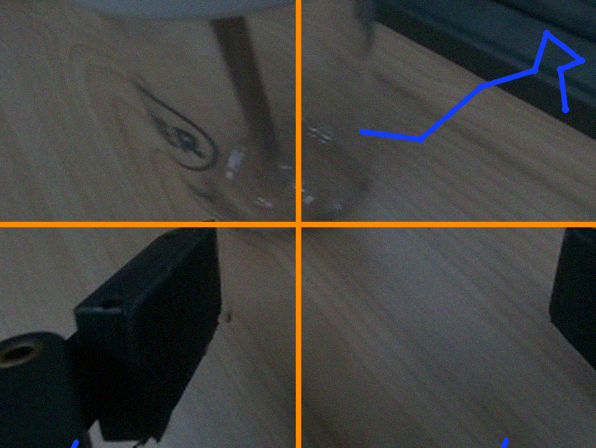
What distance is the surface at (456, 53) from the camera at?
approx. 20.7 cm
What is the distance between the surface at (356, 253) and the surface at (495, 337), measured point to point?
approx. 5.3 cm
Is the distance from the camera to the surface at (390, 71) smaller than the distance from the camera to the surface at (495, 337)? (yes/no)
no
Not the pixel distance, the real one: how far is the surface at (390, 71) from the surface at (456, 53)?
approx. 3.5 cm
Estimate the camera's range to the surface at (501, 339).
approx. 12.3 cm
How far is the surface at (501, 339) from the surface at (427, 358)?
approx. 2.4 cm
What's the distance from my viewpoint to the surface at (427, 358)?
approx. 12.3 cm
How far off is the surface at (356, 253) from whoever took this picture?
approx. 14.9 cm
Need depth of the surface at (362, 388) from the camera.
approx. 12.1 cm
